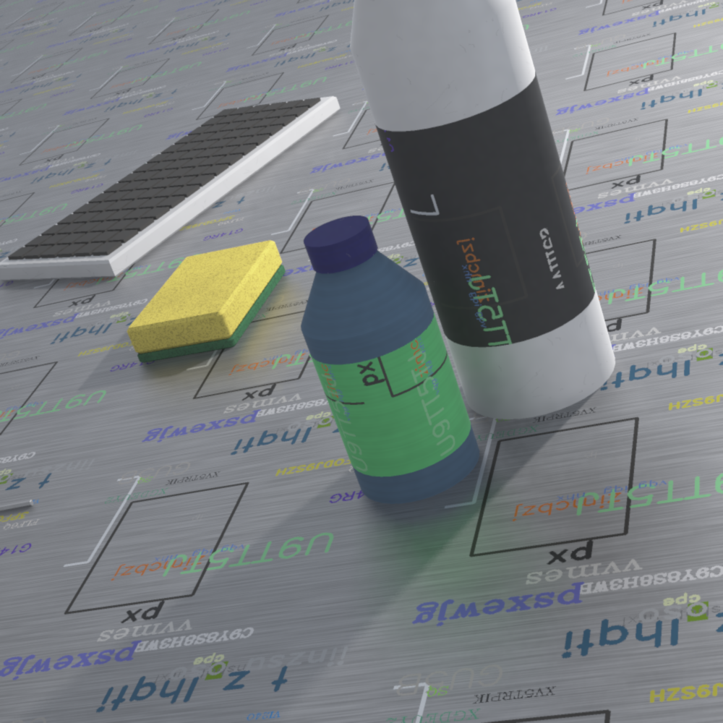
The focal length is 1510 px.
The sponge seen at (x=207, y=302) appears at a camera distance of 0.915 m.
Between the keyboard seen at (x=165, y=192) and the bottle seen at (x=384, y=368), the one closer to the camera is the bottle.
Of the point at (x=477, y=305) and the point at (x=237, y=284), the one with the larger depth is the point at (x=237, y=284).
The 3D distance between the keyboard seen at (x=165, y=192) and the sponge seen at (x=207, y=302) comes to 0.285 m.
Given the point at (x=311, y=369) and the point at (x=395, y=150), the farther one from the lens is the point at (x=311, y=369).
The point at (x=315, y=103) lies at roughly 1.277 m from the camera.
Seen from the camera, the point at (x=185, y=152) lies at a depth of 1.262 m.
